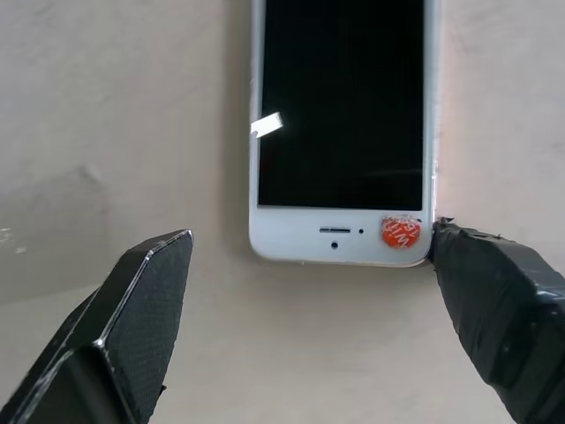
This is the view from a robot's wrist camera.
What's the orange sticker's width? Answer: About 1.1 centimetres across.
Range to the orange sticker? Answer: Maybe 10.3 centimetres.
